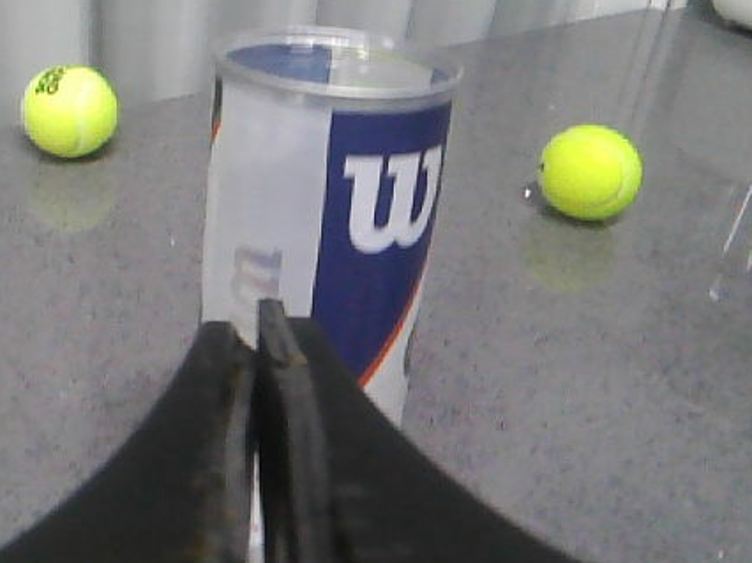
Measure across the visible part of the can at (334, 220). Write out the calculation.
Actual size ≈ 6.8 cm
Endpoints: (207, 200), (430, 235)
Size in pixels = sqrt((430 - 207)^2 + (235 - 200)^2) = 226 px
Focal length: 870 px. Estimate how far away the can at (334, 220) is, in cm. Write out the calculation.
Distance = focal length * actual size / size in pixels = 870 * 6.8 / 226 = 26.2 cm
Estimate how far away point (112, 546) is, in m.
0.061
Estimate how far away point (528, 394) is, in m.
0.431
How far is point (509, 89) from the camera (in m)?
0.809
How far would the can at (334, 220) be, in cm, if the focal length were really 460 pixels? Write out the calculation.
Distance = focal length * actual size / size in pixels = 460 * 6.8 / 226 = 13.8 cm
